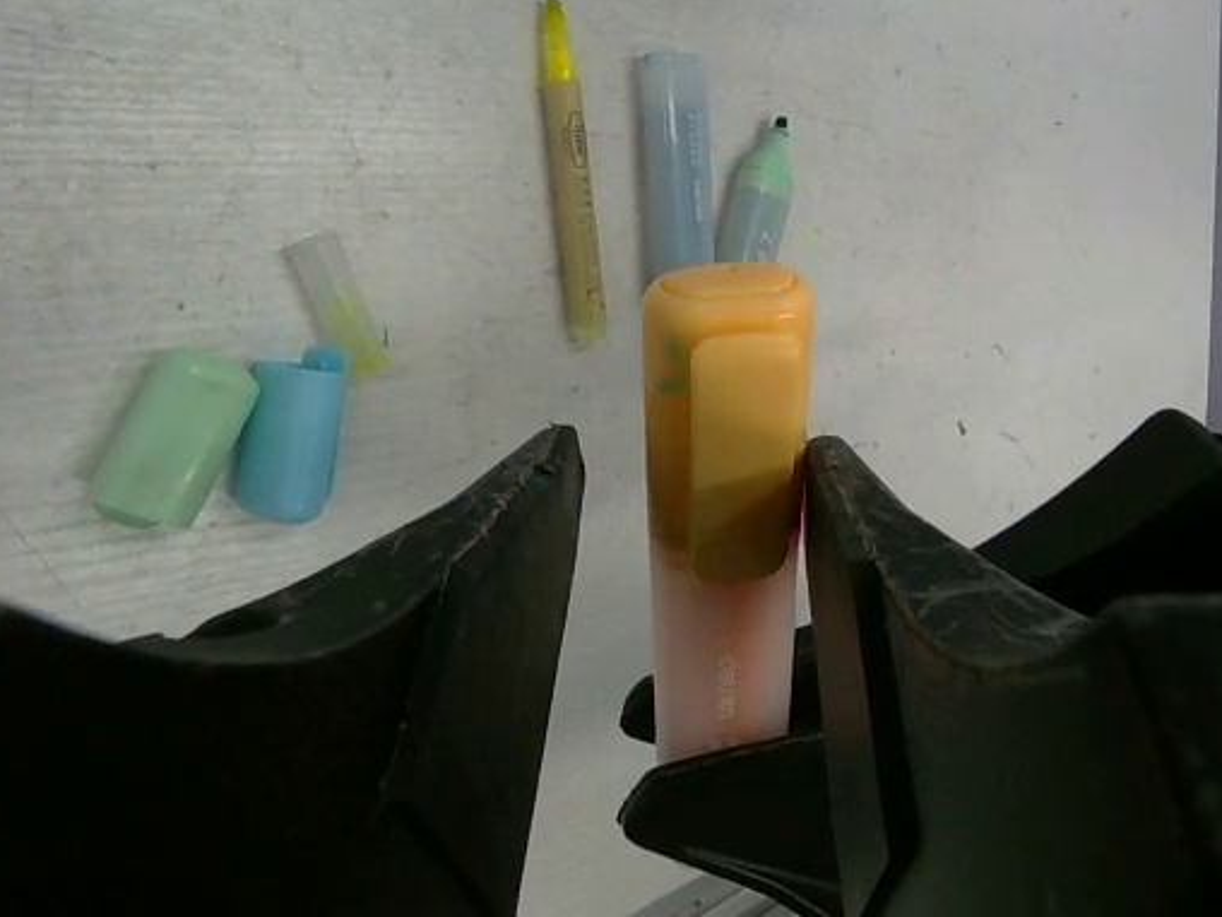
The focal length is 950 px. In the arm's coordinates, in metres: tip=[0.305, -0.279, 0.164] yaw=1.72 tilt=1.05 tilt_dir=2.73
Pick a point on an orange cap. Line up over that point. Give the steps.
Orange cap: at (730, 412)
Going straight down, the gripper lands at: (688, 454)
Error right in the picture ≈ -0.008 m (measured in the arm's xy plane; from this camera angle, the point appears right of the landing spot)
Error up in the picture ≈ 0.009 m
Picture right, in the arm's axes = (cos(yaw), sin(yaw)) = (cos(1.72), sin(1.72)) = (-0.149, 0.989)
Picture up, in the arm's axes = (-sin(yaw), cos(yaw)) = (-0.989, -0.149)
Move = error right × picture right + error up × picture up = -0.008 × (-0.149, 0.989) + 0.009 × (-0.989, -0.149) = (-0.008, -0.009) m
New position = tip + move = (0.305, -0.279) + (-0.008, -0.009) = (0.297, -0.288) m
Length of the move = √((-0.008)² + (-0.009)²) = 0.012 m
Lined up before moving (within 0.02 m)? 0.012 < 0.02, so yes
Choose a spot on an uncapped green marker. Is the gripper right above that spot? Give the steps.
Uncapped green marker: at (756, 193)
Going straight down, the gripper lands at: (688, 454)
Error right in the picture ≈ 0.141 m
Error up in the picture ≈ 0.060 m
Picture right, in the arm's axes = (cos(yaw), sin(yaw)) = (cos(1.72), sin(1.72)) = (-0.149, 0.989)
Picture up, in the arm's axes = (-sin(yaw), cos(yaw)) = (-0.989, -0.149)
Move = error right × picture right + error up × picture up = 0.141 × (-0.149, 0.989) + 0.060 × (-0.989, -0.149) = (-0.080, 0.131) m
New position = tip + move = (0.305, -0.279) + (-0.080, 0.131) = (0.225, -0.148) m
Length of the move = √((-0.080)² + 0.131²) = 0.153 m
Lined up (within 0.02 m)? 0.153 ≥ 0.02, so no
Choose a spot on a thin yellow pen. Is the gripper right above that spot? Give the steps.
Thin yellow pen: at (566, 169)
Going straight down, the gripper lands at: (688, 454)
Error right in the picture ≈ 0.066 m (measured in the arm's xy plane; from this camera angle, the point appears left of the landing spot)
Error up in the picture ≈ 0.063 m
Picture right, in the arm's axes = (cos(yaw), sin(yaw)) = (cos(1.72), sin(1.72)) = (-0.149, 0.989)
Picture up, in the arm's axes = (-sin(yaw), cos(yaw)) = (-0.989, -0.149)
Move = error right × picture right + error up × picture up = 0.066 × (-0.149, 0.989) + 0.063 × (-0.989, -0.149) = (-0.072, 0.056) m
New position = tip + move = (0.305, -0.279) + (-0.072, 0.056) = (0.233, -0.223) m
Length of the move = √((-0.072)² + 0.056²) = 0.091 m
Lined up (within 0.02 m)? 0.091 ≥ 0.02, so no
